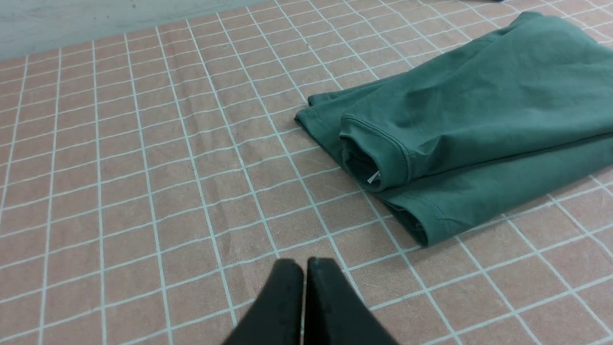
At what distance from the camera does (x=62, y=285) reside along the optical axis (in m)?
0.424

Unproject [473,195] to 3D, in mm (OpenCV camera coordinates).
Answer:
(136, 19, 422)

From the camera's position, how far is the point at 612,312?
36.4cm

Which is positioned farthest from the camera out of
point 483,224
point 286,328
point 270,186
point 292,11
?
point 292,11

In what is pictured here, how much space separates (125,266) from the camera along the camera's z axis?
1.422 feet

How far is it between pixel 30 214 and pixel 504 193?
0.437 meters

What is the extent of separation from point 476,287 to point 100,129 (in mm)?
442

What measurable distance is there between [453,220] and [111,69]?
0.514 meters

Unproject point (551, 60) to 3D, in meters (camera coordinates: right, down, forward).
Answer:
(0.249, -0.114, 0.529)

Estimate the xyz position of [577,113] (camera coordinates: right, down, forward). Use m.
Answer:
(0.249, -0.055, 0.479)

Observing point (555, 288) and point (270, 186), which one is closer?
point (555, 288)

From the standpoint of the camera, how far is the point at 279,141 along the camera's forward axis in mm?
544

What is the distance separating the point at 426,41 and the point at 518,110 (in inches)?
8.67

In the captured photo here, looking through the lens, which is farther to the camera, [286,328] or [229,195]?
[229,195]

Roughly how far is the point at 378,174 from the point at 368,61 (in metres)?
0.252

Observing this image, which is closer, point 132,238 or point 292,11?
point 132,238

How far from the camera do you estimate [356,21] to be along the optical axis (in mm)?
742

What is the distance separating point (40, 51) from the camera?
762 mm

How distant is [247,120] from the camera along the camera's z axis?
0.580m

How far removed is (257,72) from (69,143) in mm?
242

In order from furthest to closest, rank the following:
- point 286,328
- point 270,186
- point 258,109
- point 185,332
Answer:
point 258,109 → point 270,186 → point 185,332 → point 286,328

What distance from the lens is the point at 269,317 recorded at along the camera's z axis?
8.8cm

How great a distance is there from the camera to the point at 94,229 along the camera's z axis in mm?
469
